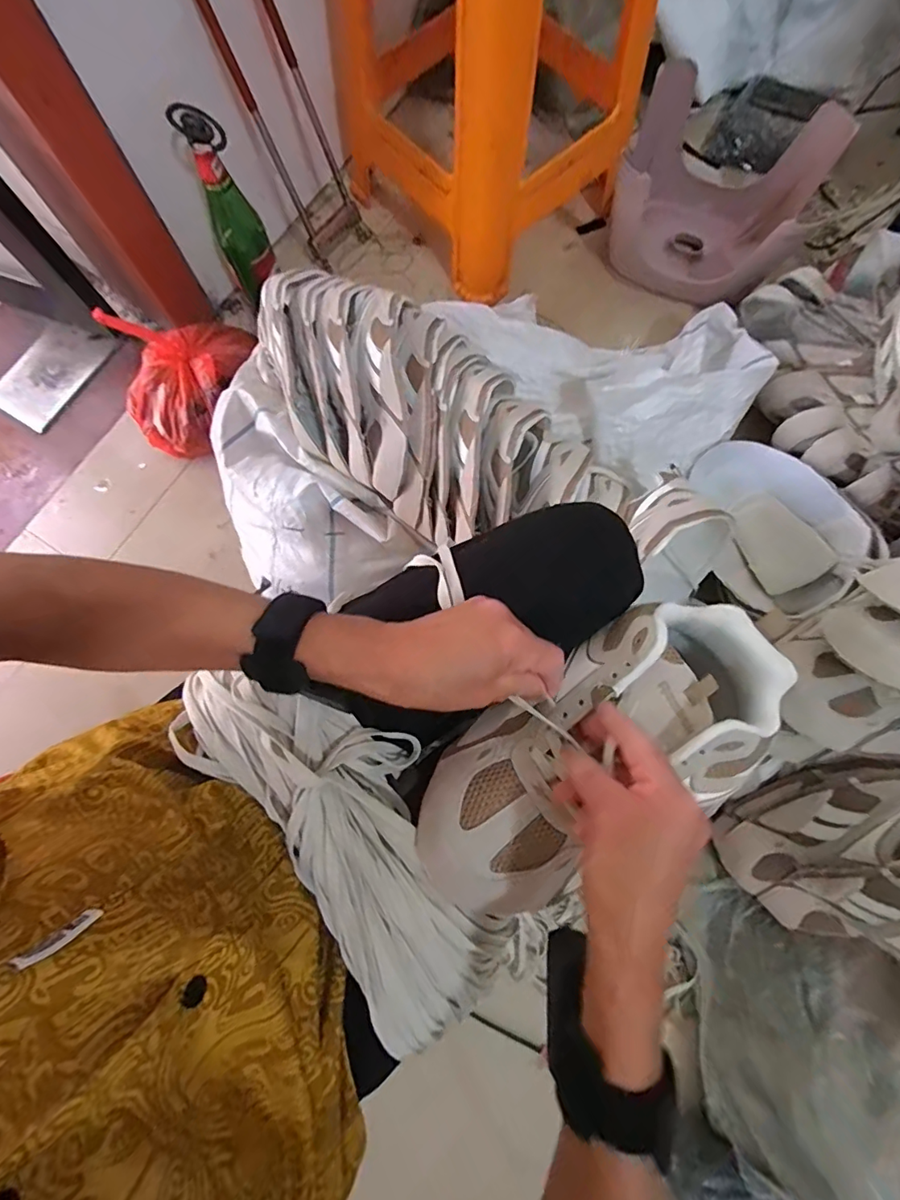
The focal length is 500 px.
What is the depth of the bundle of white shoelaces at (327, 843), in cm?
33.7
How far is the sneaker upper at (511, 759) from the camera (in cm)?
33.7
